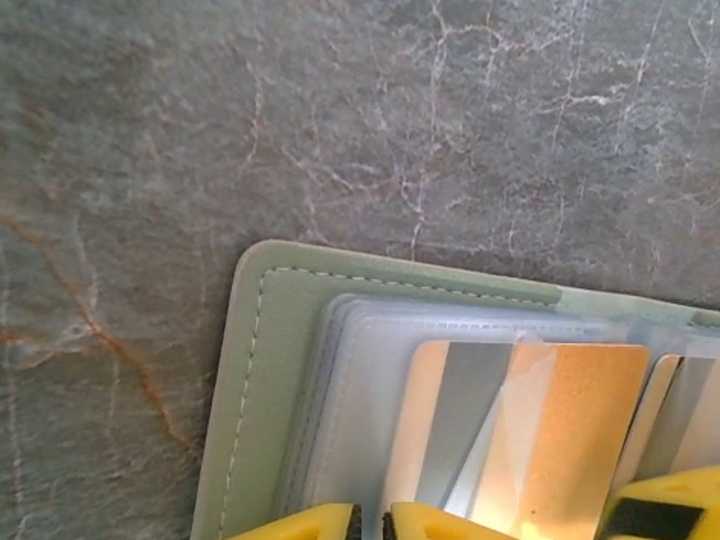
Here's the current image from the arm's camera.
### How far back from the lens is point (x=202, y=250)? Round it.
About 3 inches.

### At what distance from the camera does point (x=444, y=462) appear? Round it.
About 4 inches.

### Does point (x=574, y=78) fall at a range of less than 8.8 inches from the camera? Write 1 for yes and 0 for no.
1

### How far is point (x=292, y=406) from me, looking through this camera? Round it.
About 4 inches.

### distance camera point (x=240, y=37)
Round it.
About 3 inches.

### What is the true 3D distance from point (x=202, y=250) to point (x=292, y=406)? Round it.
About 1 inch.

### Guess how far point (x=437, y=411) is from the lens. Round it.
About 4 inches.

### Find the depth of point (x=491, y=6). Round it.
About 3 inches.

